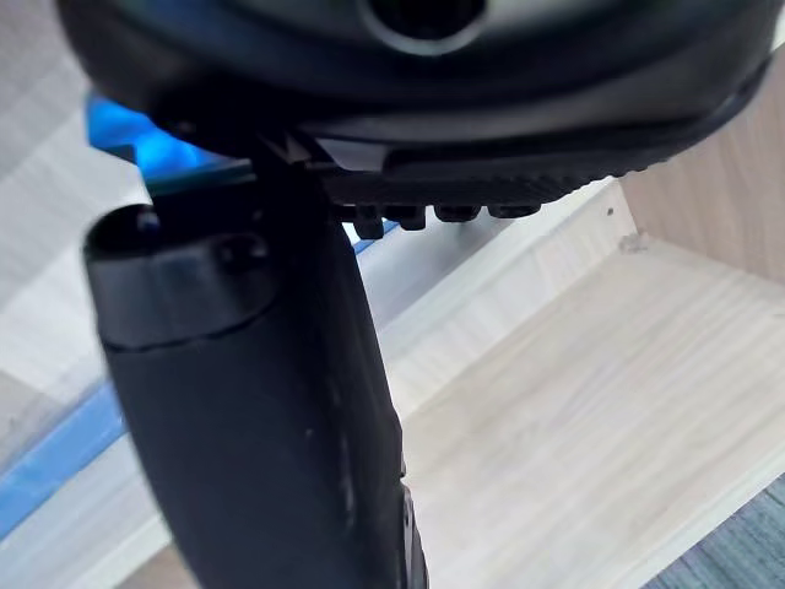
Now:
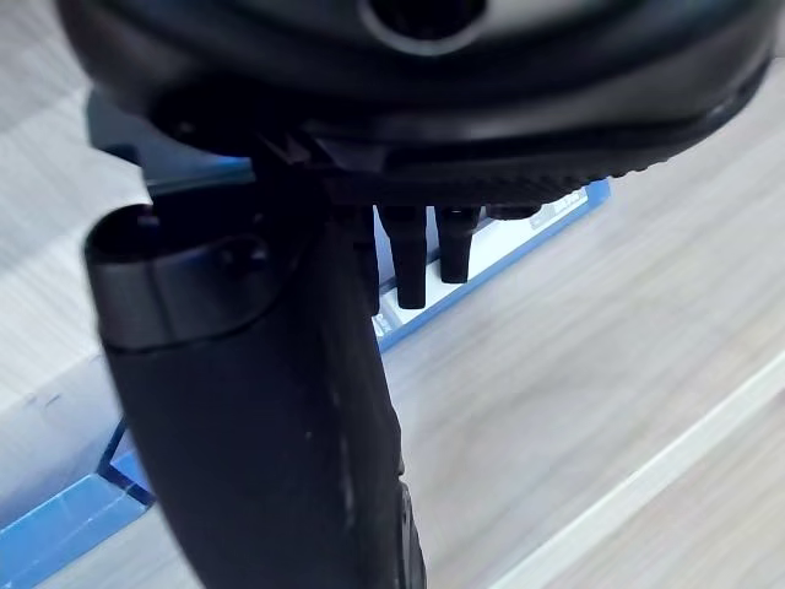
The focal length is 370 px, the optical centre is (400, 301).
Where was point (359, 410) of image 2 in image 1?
on the gripper
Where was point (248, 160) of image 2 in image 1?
on the gripper
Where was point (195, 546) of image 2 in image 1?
on the gripper
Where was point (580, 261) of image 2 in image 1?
hidden
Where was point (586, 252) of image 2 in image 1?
hidden
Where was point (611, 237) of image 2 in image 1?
hidden
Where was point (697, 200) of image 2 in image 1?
hidden
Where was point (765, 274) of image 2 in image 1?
hidden
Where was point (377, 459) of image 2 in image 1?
on the gripper
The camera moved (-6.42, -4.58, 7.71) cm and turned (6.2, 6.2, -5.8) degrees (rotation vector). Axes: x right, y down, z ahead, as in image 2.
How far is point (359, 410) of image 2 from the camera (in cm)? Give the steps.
Same point in image 1: it moves with the camera, so can't triangulate
Depth by eye: about 5.9 cm
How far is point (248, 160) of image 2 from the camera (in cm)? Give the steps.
Same point in image 1: it moves with the camera, so can't triangulate
Depth by eye: about 5.1 cm
